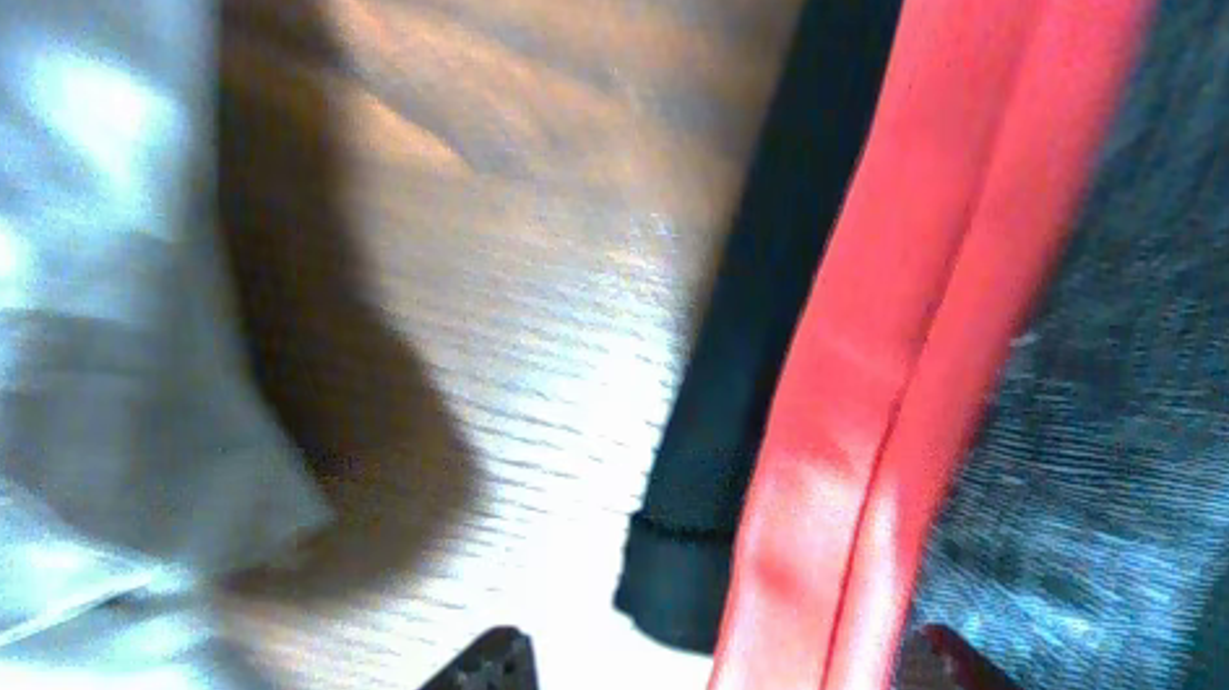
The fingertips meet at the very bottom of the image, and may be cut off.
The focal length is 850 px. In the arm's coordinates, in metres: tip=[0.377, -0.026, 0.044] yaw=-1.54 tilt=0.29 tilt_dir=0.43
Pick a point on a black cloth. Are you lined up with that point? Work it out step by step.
Black cloth: at (675, 574)
Spot straight below the gripper: (740, 550)
Gap right in the picture ≈ -0.012 m
Gap up in the picture ≈ -0.012 m
Picture right, in the arm's axes = (cos(yaw), sin(yaw)) = (cos(-1.54), sin(-1.54)) = (0.031, -1.000)
Picture up, in the arm's axes = (-sin(yaw), cos(yaw)) = (1.000, 0.031)
Move = gap right × picture right + gap up × picture up = -0.012 × (0.031, -1.000) + (-0.012) × (1.000, 0.031) = (-0.012, 0.012) m
Target = tip + move = (0.377, -0.026) + (-0.012, 0.012) = (0.365, -0.014) m
Length of the move = √((-0.012)² + 0.012²) = 0.017 m
Lined up (within 0.02 m)? 0.017 < 0.02, so yes
